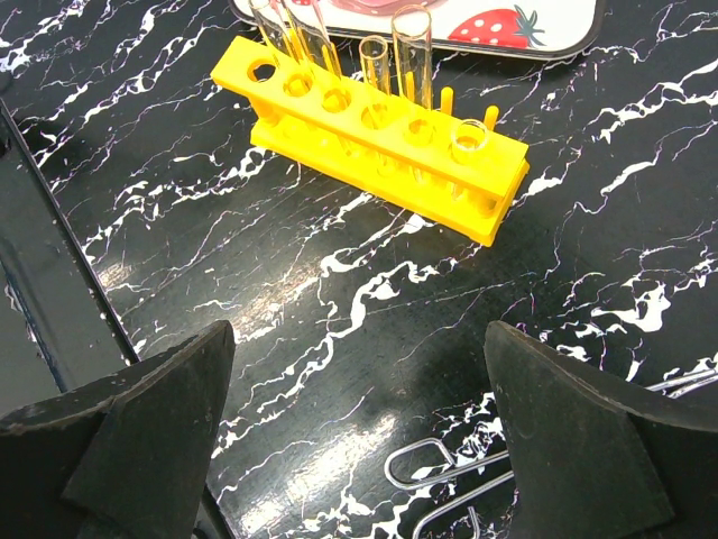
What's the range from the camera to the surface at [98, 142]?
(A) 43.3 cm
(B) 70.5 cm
A
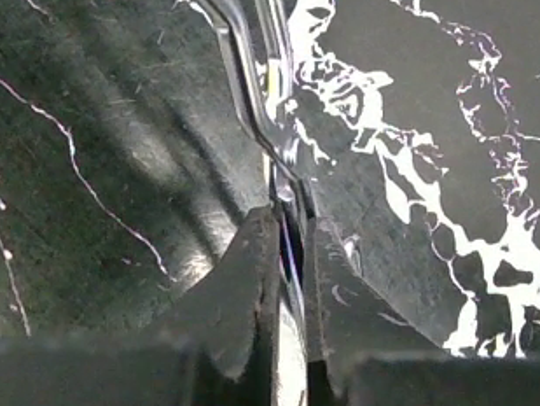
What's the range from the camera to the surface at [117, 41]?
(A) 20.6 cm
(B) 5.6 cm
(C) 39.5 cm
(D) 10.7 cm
A
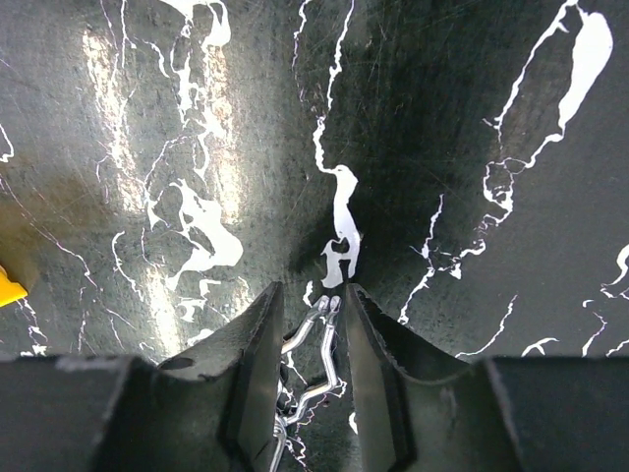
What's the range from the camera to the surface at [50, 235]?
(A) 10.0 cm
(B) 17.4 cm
B
